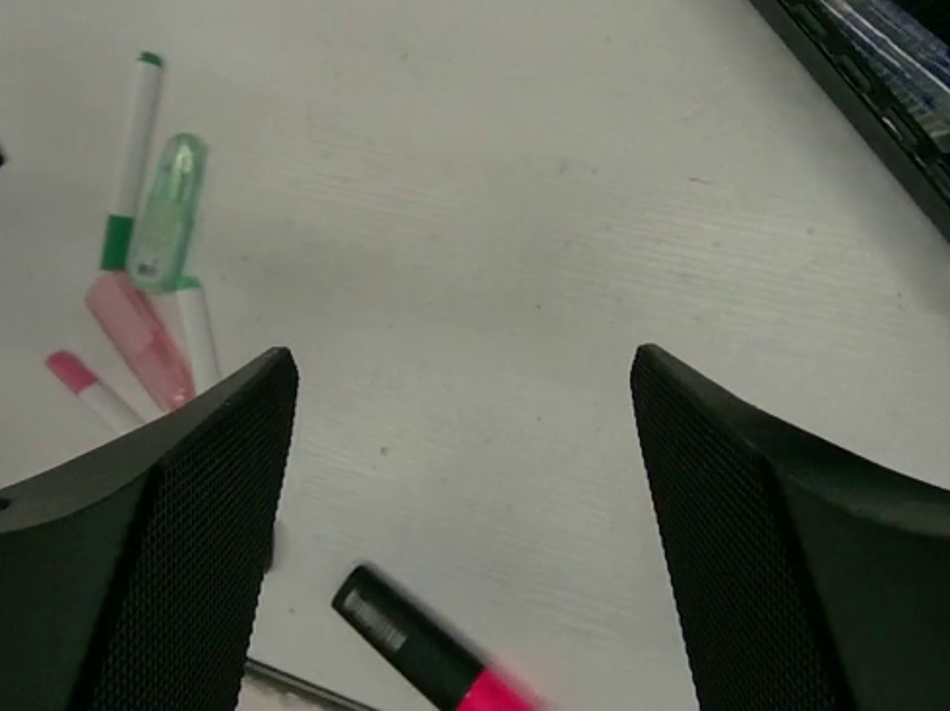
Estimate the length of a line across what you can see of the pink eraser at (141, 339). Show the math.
Physical span ≈ 2.6 cm
Endpoints: (120, 354), (162, 325)
Span in the image = √((162 - 120)² + (354 - 325)²) = 51 px
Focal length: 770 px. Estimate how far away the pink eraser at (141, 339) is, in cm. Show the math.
Depth = focal length · physical span / span in the image = 770 · 2.6 / 51 = 39.3 cm
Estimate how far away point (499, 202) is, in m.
0.366
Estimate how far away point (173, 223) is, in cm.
39.6
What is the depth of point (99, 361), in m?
0.404
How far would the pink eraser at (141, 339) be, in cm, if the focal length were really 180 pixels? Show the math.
Depth = focal length · physical span / span in the image = 180 · 2.6 / 51 = 9.2 cm
